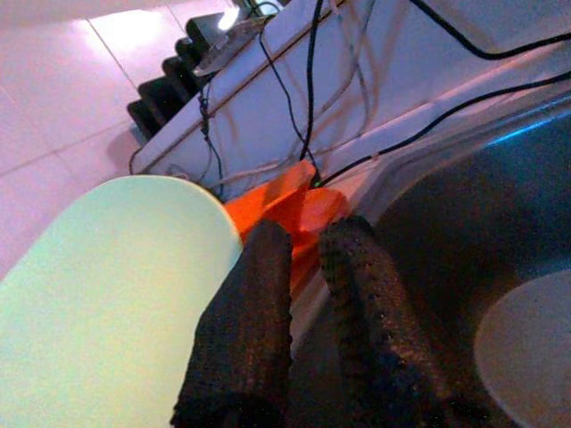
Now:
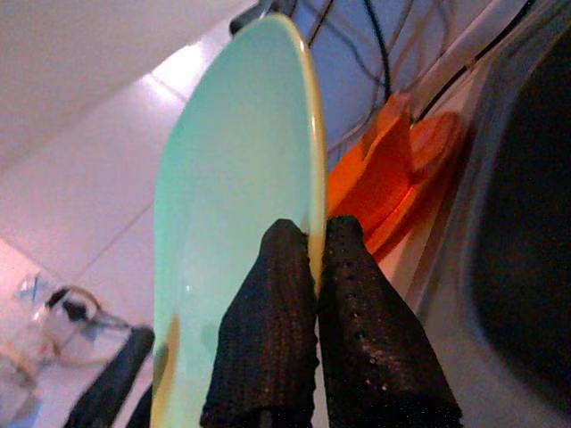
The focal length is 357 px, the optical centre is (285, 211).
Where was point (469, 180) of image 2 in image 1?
hidden
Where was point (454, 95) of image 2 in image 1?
[355, 176]
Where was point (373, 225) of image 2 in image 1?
hidden
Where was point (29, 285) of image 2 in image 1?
out of view
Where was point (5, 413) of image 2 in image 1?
out of view
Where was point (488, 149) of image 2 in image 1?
hidden
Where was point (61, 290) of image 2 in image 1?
out of view
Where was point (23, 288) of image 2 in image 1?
out of view
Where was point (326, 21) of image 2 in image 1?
[272, 68]
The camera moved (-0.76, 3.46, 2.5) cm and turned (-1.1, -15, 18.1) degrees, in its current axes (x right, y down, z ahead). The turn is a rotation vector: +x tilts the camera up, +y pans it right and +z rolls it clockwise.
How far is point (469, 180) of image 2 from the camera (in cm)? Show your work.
In image 1: hidden, so can't triangulate
Depth by eye ≈ 25.1 cm
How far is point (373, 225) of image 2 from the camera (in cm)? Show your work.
In image 1: hidden, so can't triangulate
Depth by eye ≈ 33.8 cm
